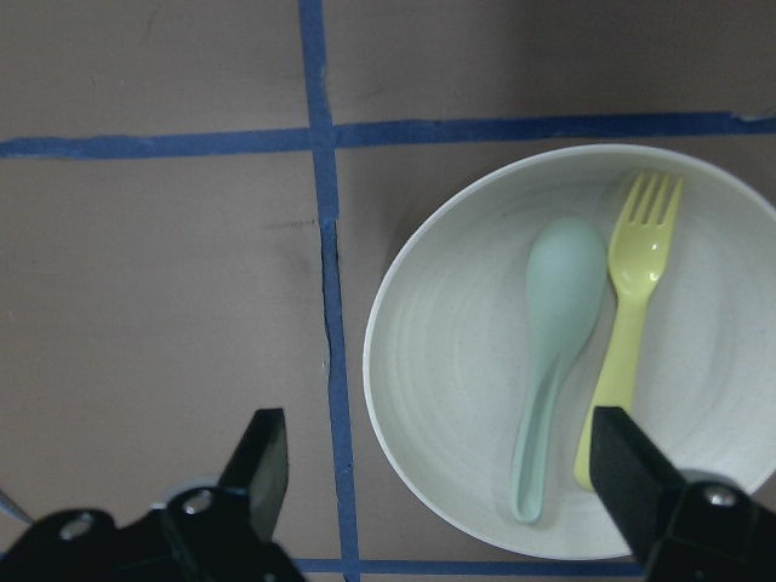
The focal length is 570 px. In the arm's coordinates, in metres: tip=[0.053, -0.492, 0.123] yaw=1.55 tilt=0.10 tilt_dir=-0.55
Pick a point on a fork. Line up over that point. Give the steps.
Fork: at (639, 245)
Spot straight below the gripper: (438, 300)
Gap right in the picture ~ 0.086 m
Gap up in the picture ~ 0.029 m
Picture right, in the arm's axes = (cos(yaw), sin(yaw)) = (cos(1.55), sin(1.55)) = (0.021, 1.000)
Picture up, in the arm's axes = (-sin(yaw), cos(yaw)) = (-1.000, 0.021)
Move = gap right * picture right + gap up * picture up = 0.086 * (0.021, 1.000) + 0.029 * (-1.000, 0.021) = (-0.027, 0.087) m
New position = tip + move = (0.053, -0.492) + (-0.027, 0.087) = (0.026, -0.405) m
Length of the move = sqrt((-0.027)**2 + 0.087**2) = 0.091 m
Already lined up (within 0.02 m)? 0.091 >= 0.02, so no
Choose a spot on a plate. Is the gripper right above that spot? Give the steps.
Plate: at (445, 346)
Spot straight below the gripper: (438, 300)
Gap right in the picture ~ 0.003 m
Gap up in the picture ~ -0.024 m
Picture right, in the arm's axes = (cos(yaw), sin(yaw)) = (cos(1.55), sin(1.55)) = (0.021, 1.000)
Picture up, in the arm's axes = (-sin(yaw), cos(yaw)) = (-1.000, 0.021)
Move = gap right * picture right + gap up * picture up = 0.003 * (0.021, 1.000) + (-0.024) * (-1.000, 0.021) = (0.024, 0.002) m
New position = tip + move = (0.053, -0.492) + (0.024, 0.002) = (0.077, -0.490) m
Length of the move = sqrt(0.024**2 + 0.002**2) = 0.024 m
Lined up (within 0.02 m)? 0.024 >= 0.02, so no
